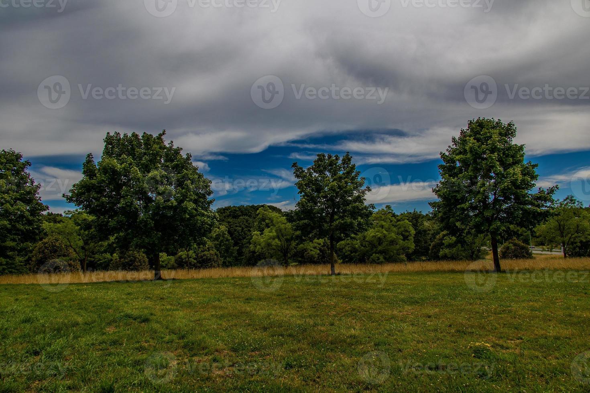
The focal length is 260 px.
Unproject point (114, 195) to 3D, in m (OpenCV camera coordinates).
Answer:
(-16.60, -0.09, 24.42)

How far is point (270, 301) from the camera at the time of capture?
1507cm

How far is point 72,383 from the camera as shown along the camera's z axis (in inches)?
231

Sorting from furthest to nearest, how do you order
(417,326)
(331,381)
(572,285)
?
(572,285) → (417,326) → (331,381)

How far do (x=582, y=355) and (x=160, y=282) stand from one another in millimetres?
25510

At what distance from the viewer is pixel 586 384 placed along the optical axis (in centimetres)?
562

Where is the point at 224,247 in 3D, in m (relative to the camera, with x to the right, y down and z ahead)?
(-20.40, 14.62, 76.25)

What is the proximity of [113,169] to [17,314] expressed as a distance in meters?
15.7

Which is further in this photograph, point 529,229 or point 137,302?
point 529,229

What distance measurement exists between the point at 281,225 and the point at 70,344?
102 feet

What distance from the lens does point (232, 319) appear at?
1155cm

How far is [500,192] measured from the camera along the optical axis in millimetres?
25219

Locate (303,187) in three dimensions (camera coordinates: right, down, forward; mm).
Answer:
(955, -1000, 29312)

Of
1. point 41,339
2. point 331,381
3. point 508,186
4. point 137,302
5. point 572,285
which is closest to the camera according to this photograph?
point 331,381

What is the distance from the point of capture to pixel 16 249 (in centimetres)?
2828

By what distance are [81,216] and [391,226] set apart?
4383 centimetres

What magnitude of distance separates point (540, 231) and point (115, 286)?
50.4 meters

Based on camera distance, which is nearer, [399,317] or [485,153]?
[399,317]

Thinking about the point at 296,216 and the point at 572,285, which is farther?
the point at 296,216

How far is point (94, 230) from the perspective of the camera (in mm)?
24109

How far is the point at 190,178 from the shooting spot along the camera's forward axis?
26.1 meters

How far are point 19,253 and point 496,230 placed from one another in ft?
191

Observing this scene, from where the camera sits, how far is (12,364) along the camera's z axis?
6.44 meters
